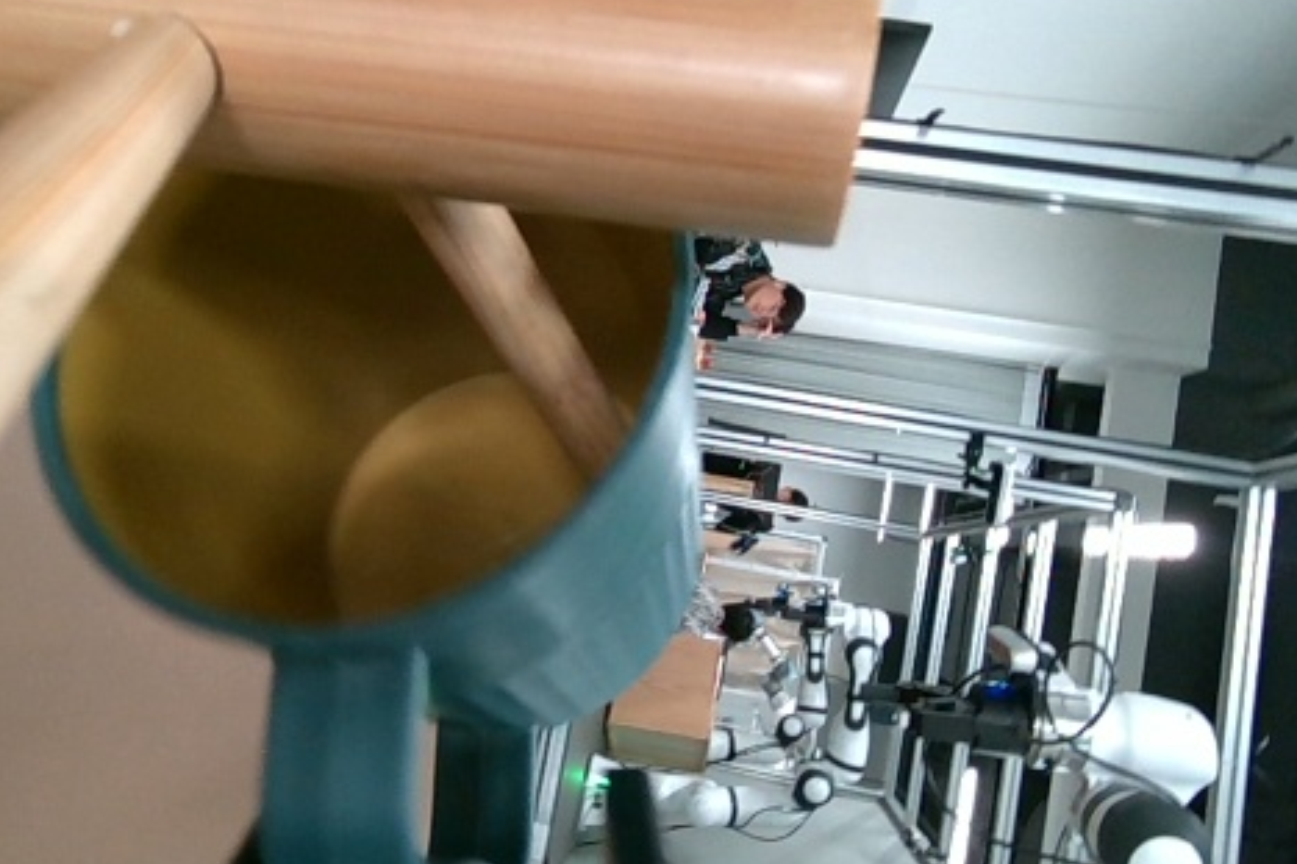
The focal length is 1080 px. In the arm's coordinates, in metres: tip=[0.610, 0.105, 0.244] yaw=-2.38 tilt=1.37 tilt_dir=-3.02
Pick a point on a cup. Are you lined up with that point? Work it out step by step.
Cup: at (290, 443)
Where the gripper would land if lowered straight down: left of the picture
Error right in the picture ≈ 0.026 m
Error up in the picture ≈ 0.049 m
Picture right, in the arm's axes = (cos(yaw), sin(yaw)) = (cos(-2.38), sin(-2.38)) = (-0.724, -0.690)
Picture up, in the arm's axes = (-sin(yaw), cos(yaw)) = (0.690, -0.724)
Move = error right · picture right + error up · picture up = 0.026 · (-0.724, -0.690) + 0.049 · (0.690, -0.724) = (0.015, -0.053) m
Target = tip + move = (0.610, 0.105) + (0.015, -0.053) = (0.625, 0.052) m
Distance to move = √(0.015² + (-0.053)²) = 0.055 m
Lined up (within 0.02 m)? 0.055 ≥ 0.02, so no
